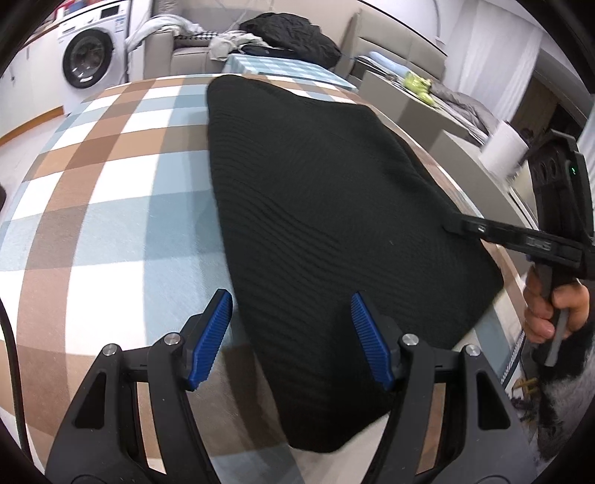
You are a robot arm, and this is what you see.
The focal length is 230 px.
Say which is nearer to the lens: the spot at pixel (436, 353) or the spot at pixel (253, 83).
The spot at pixel (436, 353).
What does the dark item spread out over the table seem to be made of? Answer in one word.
Fabric
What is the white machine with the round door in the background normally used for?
Washing clothes
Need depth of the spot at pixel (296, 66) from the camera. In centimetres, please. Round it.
About 134 centimetres.
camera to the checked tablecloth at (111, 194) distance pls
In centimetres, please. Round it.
About 19 centimetres.
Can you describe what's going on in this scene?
A piece of black cloth is spread over a table with a brown, blue and white checked cover, with two gripper fingers with blue pads in the foreground. On the right, a hand holds the handle of another black device that reaches toward the cloth. Behind the table are a washing machine, a sofa with dark clothing on it, and a bed near pale curtains.
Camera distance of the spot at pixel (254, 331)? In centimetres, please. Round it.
About 12 centimetres.
